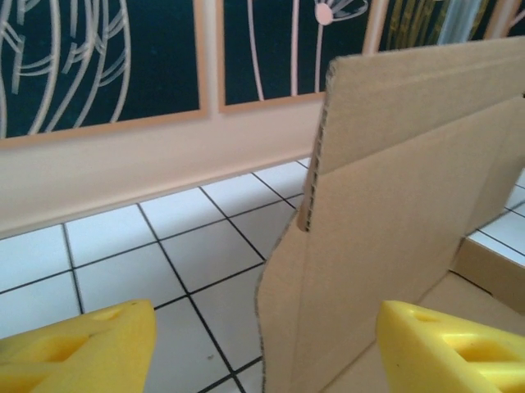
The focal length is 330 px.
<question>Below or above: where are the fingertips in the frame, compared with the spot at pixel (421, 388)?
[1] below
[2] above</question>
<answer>[2]</answer>
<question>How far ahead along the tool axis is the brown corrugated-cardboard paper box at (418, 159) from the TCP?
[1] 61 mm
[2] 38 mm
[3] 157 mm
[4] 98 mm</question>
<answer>[4]</answer>
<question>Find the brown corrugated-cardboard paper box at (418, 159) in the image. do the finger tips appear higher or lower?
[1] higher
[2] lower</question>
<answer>[2]</answer>
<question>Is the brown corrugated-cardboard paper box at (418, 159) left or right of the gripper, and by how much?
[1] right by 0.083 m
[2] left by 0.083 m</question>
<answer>[1]</answer>
